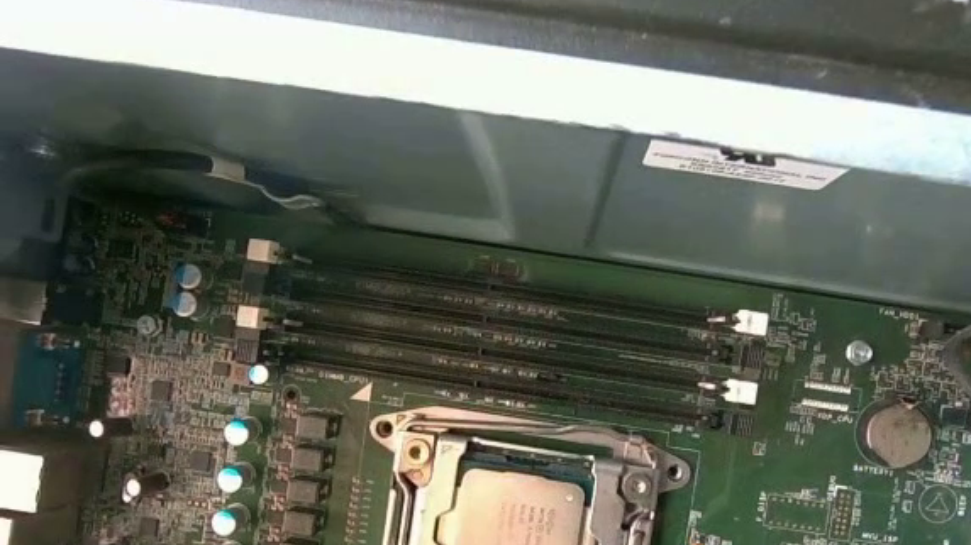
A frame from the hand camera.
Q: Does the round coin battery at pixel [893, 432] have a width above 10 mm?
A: Yes
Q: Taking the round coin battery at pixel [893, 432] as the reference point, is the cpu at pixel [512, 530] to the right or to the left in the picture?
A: Left
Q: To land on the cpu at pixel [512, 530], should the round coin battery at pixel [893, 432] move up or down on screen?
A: Down
